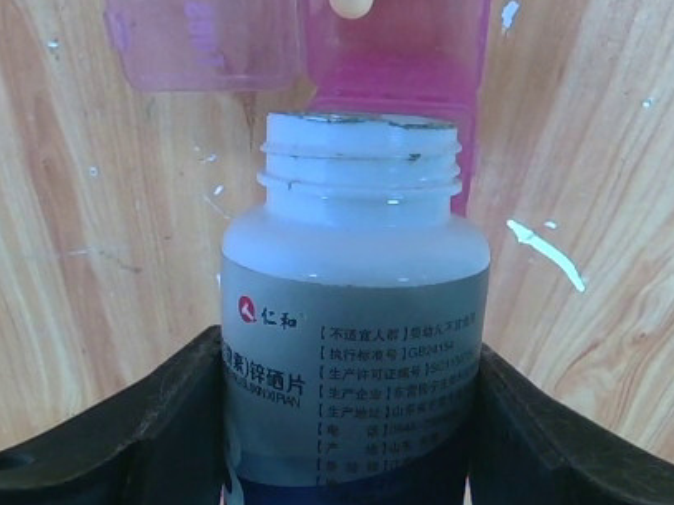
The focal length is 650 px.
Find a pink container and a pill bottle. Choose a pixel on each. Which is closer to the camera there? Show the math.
Pink container: pixel (207, 25), depth: about 13.8 cm
Pill bottle: pixel (355, 278), depth: about 10.1 cm
Comparison: 10.1 < 13.8
Closer: pill bottle
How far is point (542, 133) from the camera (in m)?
0.165
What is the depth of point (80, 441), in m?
0.080
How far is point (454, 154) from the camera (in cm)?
11.1
